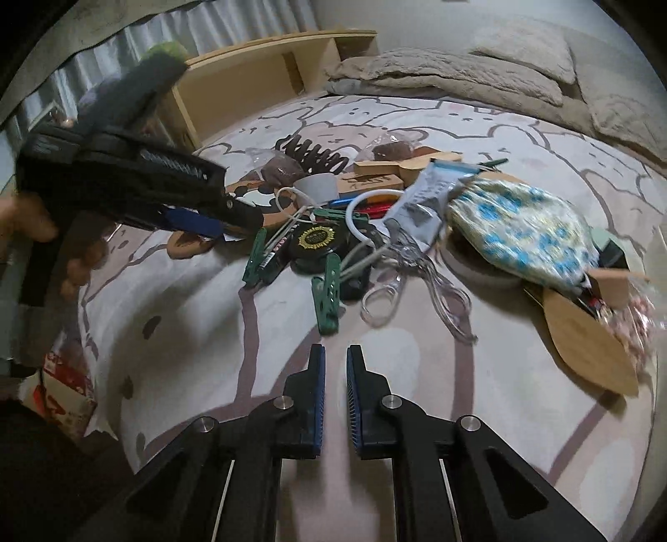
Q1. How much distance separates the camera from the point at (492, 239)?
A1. Somewhere near 137 mm.

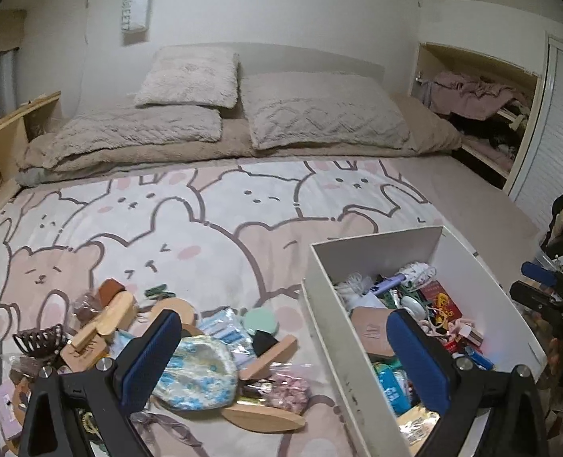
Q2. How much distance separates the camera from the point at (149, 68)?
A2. Somewhere near 839 mm.

